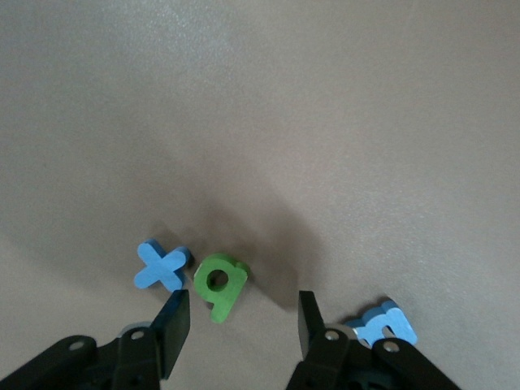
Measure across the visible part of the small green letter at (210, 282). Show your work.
Physical span: about 2.3 cm
Edges: (195, 275), (237, 296)
Span in pixels = sqrt((237 - 195)^2 + (296 - 275)^2) = 47 px
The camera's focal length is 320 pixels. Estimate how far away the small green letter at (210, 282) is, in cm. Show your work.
Depth = focal length * physical span / span in pixels = 320 * 2.3 / 47 = 15.7 cm
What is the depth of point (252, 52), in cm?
14.2
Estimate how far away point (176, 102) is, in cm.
14.6
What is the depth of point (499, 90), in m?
0.143
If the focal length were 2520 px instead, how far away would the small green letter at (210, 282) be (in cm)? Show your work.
Depth = focal length * physical span / span in pixels = 2520 * 2.3 / 47 = 123.3 cm
